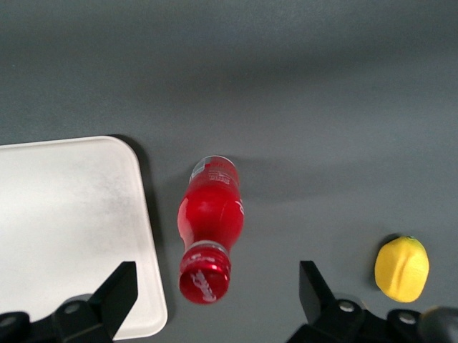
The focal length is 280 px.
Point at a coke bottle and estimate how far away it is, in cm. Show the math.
Pixel: (210, 212)
Opposite edges: (179, 229), (241, 229)
Size in pixels = 241 - 179 = 62 px
Actual size: about 4.4 cm
Depth = focal length * actual size / size in pixels = 280 * 4.4 / 62 = 19.9 cm
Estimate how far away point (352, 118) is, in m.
0.307
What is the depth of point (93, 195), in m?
0.311
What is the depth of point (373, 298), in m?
0.374
